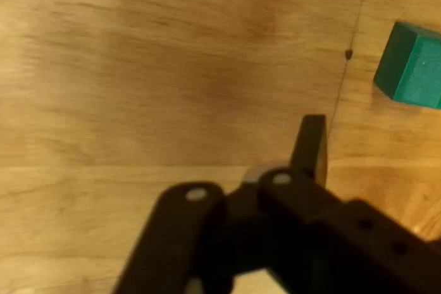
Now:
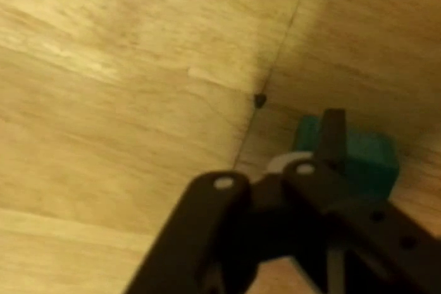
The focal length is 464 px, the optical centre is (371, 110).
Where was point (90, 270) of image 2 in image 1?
hidden
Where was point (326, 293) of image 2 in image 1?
on the gripper
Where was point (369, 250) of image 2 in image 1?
on the gripper
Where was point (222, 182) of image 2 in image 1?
on the gripper
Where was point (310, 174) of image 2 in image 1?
on the gripper
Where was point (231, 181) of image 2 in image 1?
on the gripper
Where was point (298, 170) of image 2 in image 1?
on the gripper
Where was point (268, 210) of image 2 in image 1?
on the gripper
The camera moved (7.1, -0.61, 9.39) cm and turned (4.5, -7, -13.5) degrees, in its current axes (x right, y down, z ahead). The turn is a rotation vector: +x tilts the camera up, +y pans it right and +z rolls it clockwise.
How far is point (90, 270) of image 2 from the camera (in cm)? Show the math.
Match in image 1: hidden, so can't triangulate
Depth: about 20.2 cm
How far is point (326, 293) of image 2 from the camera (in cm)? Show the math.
Match in image 1: it moves with the camera, so can't triangulate
Depth: about 10.8 cm
